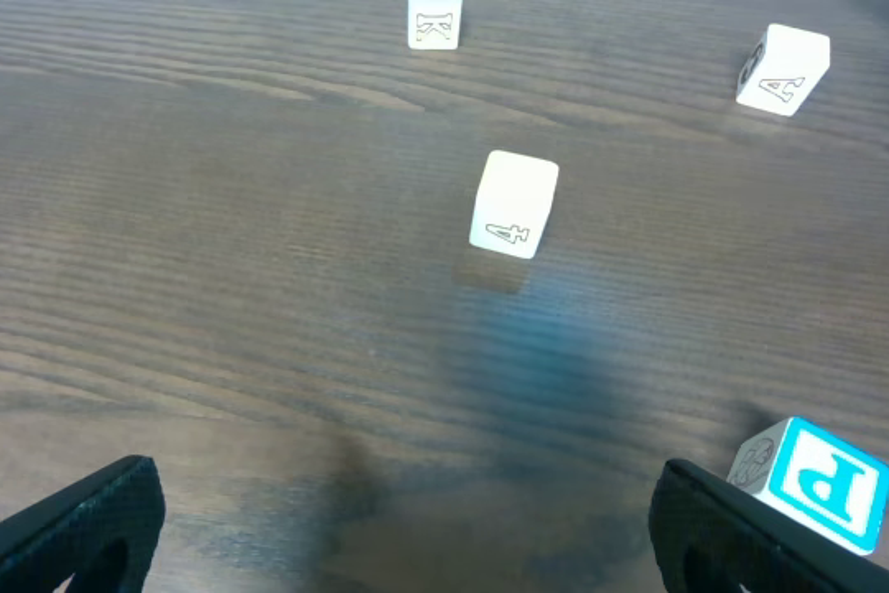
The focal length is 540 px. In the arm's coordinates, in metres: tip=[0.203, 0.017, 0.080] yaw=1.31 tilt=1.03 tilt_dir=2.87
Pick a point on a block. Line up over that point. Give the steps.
Block: pixel (820, 480)
Where the gripper would land: (395, 556)
Error right in the image ≈ 0.125 m
Error up in the image ≈ 0.017 m
Image right, in the arm's axes = (cos(yaw), sin(yaw)) = (cos(1.31), sin(1.31)) = (0.258, 0.966)
Image up, in the arm's axes = (-sin(yaw), cos(yaw)) = (-0.966, 0.258)
Move = error right × image right + error up × image up = 0.125 × (0.258, 0.966) + 0.017 × (-0.966, 0.258) = (0.016, 0.125) m
New position = tip + move = (0.203, 0.017) + (0.016, 0.125) = (0.219, 0.142) m
Length of the move = √(0.016² + 0.125²) = 0.126 m
Lined up before the move (within 0.02 m)? 0.126 ≥ 0.02, so no
